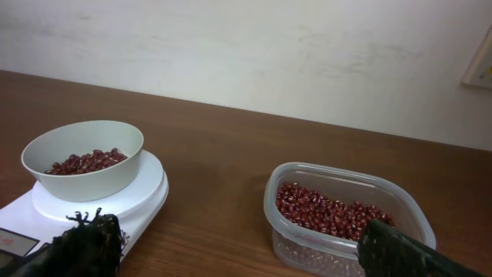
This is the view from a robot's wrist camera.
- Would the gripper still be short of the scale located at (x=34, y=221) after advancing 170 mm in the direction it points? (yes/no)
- no
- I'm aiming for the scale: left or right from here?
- left
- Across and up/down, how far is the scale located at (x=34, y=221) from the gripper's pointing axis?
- 221 mm to the left, 118 mm down
